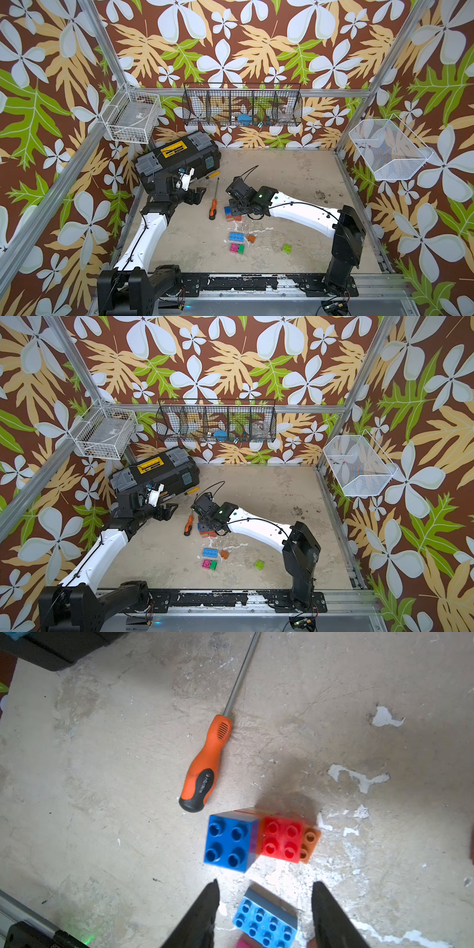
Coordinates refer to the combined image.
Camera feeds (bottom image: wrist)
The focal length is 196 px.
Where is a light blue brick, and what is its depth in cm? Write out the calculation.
Pixel: (264, 925)
Edge pixels: (239, 905), (293, 941)
Size in the image = √((293 - 239)² + (941 - 905)²) = 65 px
Actual size ≈ 6.3 cm
Distance = focal length · actual size / size in the image = 196 · 6.3 / 65 = 19.0 cm
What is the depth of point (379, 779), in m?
0.209
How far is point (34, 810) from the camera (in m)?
0.300
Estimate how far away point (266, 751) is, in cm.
23.4
